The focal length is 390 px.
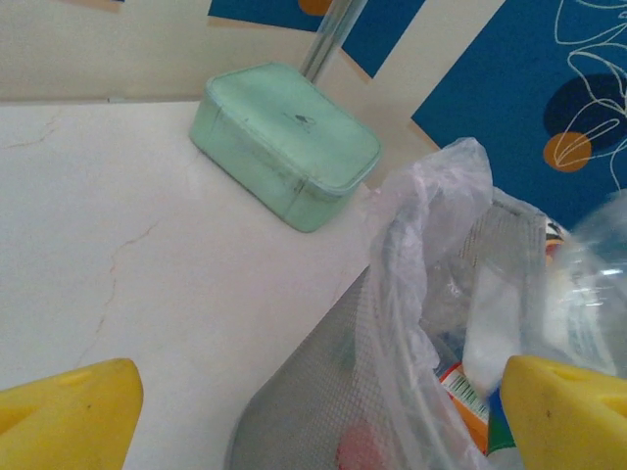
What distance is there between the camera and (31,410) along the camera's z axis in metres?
0.069

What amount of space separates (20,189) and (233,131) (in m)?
0.255

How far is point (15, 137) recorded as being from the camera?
0.438 metres

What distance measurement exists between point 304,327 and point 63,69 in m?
0.458

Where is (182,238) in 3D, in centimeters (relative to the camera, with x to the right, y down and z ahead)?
(-15.9, 0.5, 46.5)

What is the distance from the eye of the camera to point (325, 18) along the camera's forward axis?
2.405ft

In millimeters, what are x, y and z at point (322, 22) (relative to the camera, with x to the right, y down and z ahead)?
(17, -409, 737)

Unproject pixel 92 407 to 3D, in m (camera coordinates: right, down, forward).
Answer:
(-0.044, 0.034, 0.076)

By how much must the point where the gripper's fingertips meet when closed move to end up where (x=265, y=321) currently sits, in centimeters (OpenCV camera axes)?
(-5.8, 6.7, 35.7)

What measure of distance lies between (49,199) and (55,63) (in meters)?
0.200

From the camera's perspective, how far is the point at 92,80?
0.537m

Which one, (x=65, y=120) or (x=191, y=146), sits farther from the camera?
(x=191, y=146)

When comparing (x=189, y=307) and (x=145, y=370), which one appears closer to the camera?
(x=145, y=370)

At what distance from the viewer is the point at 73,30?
0.472 meters

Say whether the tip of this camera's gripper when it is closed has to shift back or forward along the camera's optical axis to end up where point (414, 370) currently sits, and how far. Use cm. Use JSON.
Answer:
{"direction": "forward", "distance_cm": 4.6}

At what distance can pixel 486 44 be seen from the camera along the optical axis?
607 mm

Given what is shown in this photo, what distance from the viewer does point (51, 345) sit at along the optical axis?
0.332 meters

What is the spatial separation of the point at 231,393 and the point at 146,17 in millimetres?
493

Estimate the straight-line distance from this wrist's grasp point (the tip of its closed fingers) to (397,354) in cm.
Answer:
6.1

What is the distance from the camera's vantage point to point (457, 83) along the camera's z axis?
0.648 meters

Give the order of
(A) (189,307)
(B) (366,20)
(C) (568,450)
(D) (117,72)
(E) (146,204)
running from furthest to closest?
(B) (366,20), (D) (117,72), (E) (146,204), (A) (189,307), (C) (568,450)

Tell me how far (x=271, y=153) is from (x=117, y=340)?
0.293m

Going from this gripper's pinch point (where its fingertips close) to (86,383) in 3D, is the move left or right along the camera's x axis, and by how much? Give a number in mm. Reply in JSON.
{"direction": "left", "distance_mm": 48}

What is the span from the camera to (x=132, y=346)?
36.3 cm

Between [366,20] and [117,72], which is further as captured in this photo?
[366,20]

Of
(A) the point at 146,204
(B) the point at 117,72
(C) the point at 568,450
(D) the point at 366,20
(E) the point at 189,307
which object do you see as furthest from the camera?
(D) the point at 366,20

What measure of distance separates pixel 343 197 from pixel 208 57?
0.336m
